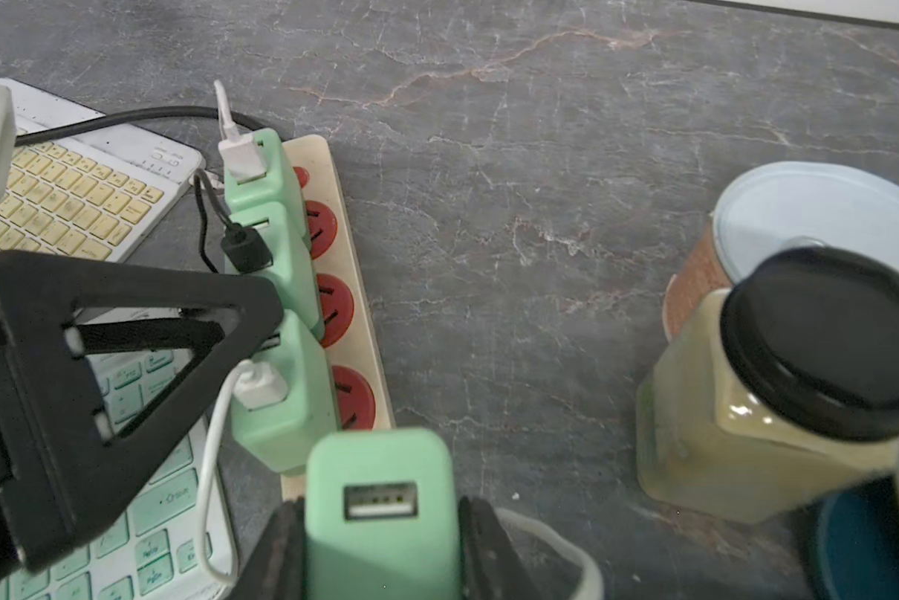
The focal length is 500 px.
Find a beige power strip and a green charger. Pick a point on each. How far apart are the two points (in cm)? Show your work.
Beige power strip: at (350, 341), depth ≈ 21.7 cm
Green charger: at (380, 508), depth ≈ 8.4 cm
Difference in the image plane ≈ 1.4 cm
Depth difference = 21.7 − 8.4 = 13.3 cm
Total distance = √(difference in the image plane² + depth difference²) = √(1.4² + 13.3²) = 13.4 cm
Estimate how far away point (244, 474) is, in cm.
22.1
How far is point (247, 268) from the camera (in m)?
0.178
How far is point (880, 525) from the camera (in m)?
0.171
